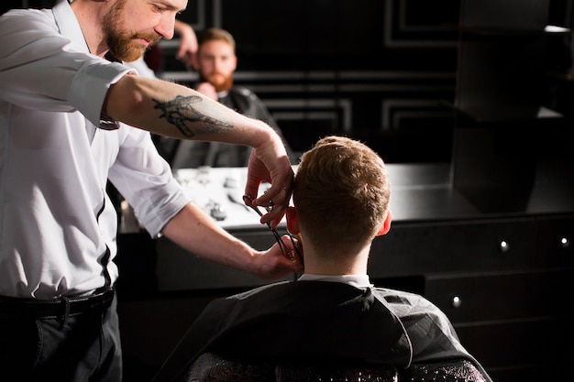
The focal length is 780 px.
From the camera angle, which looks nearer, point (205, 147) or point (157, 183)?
point (157, 183)

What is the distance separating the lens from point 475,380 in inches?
58.4

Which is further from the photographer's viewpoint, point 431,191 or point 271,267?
point 431,191

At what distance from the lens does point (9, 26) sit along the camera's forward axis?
1.44 metres

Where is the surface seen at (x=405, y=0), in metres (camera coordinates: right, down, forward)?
(0.82, -1.32, 5.39)

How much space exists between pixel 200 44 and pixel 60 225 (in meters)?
2.40

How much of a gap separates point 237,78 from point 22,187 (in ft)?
12.3

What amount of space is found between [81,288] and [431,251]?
135 cm

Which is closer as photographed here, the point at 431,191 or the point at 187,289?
the point at 187,289

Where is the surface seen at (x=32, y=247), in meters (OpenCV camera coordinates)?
(-0.53, 0.12, 1.63)

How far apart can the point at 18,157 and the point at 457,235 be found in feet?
5.26

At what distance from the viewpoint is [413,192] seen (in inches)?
121

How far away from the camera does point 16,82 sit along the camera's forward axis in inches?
55.0

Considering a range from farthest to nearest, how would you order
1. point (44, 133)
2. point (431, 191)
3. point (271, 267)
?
point (431, 191) → point (271, 267) → point (44, 133)

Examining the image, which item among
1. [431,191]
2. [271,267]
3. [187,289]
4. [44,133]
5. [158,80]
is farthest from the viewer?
[431,191]

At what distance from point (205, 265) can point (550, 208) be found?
1259mm

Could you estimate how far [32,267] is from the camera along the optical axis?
5.39 feet

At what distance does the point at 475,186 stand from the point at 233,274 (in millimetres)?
1096

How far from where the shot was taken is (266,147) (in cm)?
143

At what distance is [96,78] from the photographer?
4.24ft

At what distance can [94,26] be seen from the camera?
66.0 inches

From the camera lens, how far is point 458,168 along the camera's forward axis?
314 cm

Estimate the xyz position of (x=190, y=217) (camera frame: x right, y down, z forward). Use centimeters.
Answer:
(-25, 7, 200)
